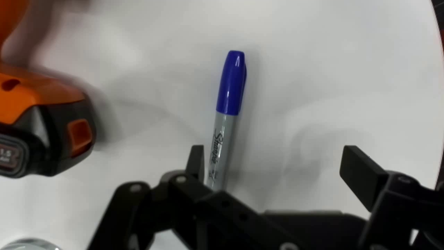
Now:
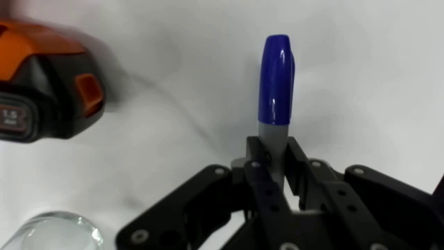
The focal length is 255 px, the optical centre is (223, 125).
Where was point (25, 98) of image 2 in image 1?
[21, 140]
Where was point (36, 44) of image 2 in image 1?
[40, 96]
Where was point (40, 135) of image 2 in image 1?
[27, 172]
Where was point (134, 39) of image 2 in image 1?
[129, 91]
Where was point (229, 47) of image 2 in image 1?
[210, 105]
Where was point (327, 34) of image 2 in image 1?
[298, 102]
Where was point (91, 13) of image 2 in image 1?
[95, 67]
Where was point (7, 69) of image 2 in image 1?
[11, 115]
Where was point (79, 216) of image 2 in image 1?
[55, 246]
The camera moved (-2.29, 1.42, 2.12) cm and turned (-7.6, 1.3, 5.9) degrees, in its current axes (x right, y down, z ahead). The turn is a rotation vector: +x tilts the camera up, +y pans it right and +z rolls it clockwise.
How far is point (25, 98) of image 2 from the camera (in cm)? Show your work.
Same point in image 1: (21, 140)
Lens distortion: small
With the camera's turn undone = (21, 140) rotated by (7.6, -1.3, -5.9) degrees = (13, 127)
Parallax in y = 127 - 98 = 29 px
Pixels from centre = 127 - 125 = 2 px
Depth = (focal length * move down - pixels from centre * move ahead) / parallax = (255 * 1.42 - 2 * 2.12) / 29 = (362.1 - 4.24) / 29 = 357.86 / 29 = 12.3 cm
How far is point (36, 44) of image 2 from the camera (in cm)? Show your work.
Same point in image 1: (40, 96)
Lens distortion: small
With the camera's turn undone = (40, 96) rotated by (7.6, -1.3, -5.9) degrees = (24, 80)
Parallax in y = 80 - 44 = 36 px
Pixels from centre = 80 - 125 = -45 px
Depth = (focal length * move down - pixels from centre * move ahead) / parallax = (255 * 1.42 - (-45) * 2.12) / 36 = (362.1 - (-95.4)) / 36 = 457.5 / 36 = 12.7 cm
